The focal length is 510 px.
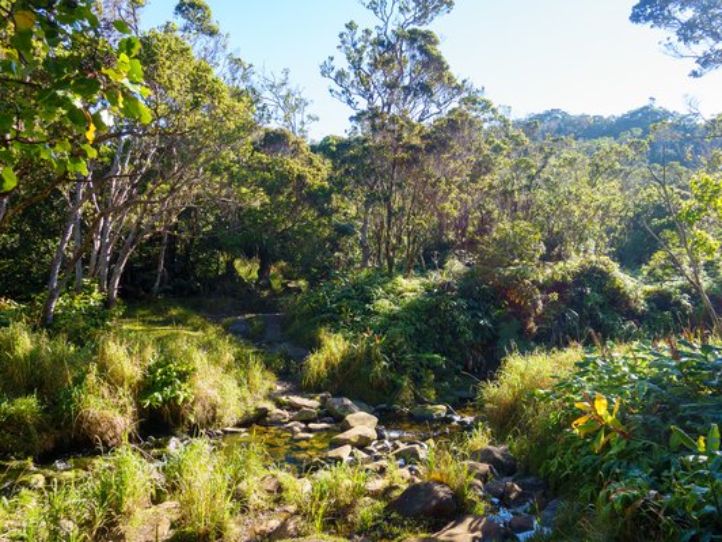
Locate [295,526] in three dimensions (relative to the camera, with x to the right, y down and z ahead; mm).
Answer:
(-555, 2156, 4342)

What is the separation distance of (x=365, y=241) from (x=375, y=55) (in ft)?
20.5

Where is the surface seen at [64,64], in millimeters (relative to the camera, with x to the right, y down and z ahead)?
(-947, -659, 1650)

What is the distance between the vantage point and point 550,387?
631 cm

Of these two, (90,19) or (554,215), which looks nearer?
(90,19)

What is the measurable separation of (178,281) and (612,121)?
52.0 m

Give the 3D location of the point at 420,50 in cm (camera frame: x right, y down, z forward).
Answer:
(185, -685, 1597)

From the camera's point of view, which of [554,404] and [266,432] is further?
[266,432]

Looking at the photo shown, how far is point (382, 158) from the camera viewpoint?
16087 mm

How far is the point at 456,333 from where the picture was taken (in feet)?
41.3

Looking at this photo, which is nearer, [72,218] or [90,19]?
[90,19]

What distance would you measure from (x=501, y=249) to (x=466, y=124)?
429cm

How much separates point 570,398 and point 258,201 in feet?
40.4

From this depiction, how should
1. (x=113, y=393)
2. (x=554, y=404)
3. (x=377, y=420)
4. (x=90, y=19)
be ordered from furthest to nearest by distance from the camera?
(x=377, y=420) > (x=113, y=393) > (x=554, y=404) > (x=90, y=19)

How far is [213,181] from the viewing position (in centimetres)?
1386

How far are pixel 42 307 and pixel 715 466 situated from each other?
34.6 ft

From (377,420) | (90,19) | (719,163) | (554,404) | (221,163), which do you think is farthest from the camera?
(221,163)

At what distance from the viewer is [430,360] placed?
11.4 metres

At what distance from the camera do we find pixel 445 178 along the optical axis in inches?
651

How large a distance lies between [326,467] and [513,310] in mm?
8799

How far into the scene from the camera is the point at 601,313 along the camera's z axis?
46.2 feet

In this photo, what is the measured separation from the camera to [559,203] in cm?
1775

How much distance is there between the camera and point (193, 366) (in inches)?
312
